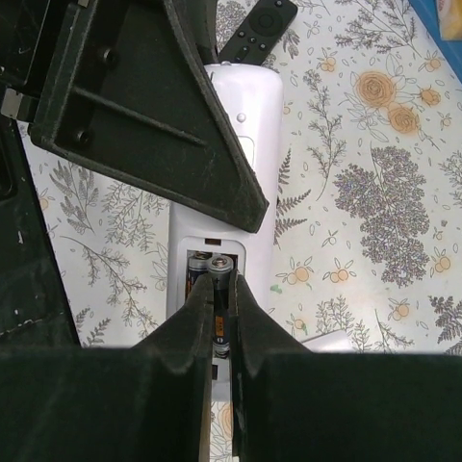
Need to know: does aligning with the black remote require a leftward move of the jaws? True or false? false
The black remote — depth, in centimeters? 36.5
